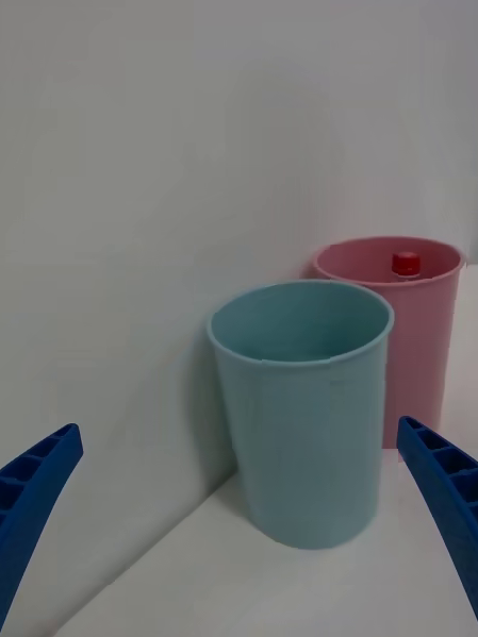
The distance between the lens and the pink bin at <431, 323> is 17.3 in.
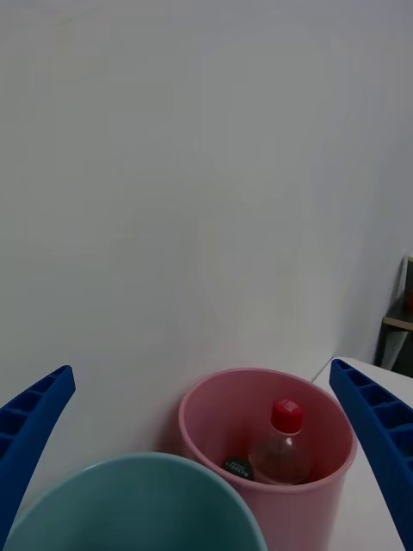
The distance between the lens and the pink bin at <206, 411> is 14.8 in.
